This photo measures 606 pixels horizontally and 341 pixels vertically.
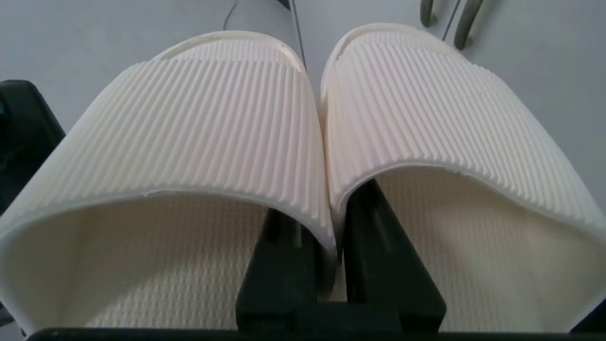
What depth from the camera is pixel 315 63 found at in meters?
0.63

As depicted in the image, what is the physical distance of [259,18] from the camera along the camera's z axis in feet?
3.98

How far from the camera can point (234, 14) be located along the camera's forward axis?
48.86 inches

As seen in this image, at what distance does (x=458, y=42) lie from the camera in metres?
0.31

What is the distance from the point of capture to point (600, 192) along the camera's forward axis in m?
0.30

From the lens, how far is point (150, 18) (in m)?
1.30
